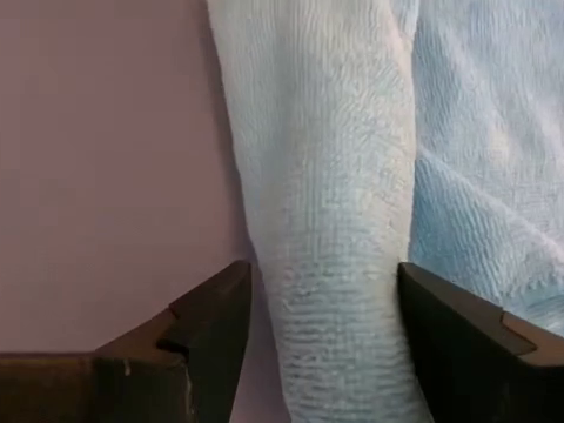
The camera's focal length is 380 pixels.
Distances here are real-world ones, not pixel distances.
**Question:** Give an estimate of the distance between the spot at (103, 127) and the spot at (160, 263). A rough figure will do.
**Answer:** 0.05 m

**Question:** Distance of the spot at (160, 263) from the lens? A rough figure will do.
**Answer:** 0.12 m

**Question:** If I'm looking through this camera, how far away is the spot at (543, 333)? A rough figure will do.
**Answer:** 0.07 m

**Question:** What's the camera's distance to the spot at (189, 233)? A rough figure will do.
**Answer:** 0.13 m

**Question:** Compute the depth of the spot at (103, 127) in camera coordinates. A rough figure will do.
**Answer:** 0.13 m

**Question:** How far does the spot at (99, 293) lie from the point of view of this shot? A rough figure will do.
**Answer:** 0.11 m

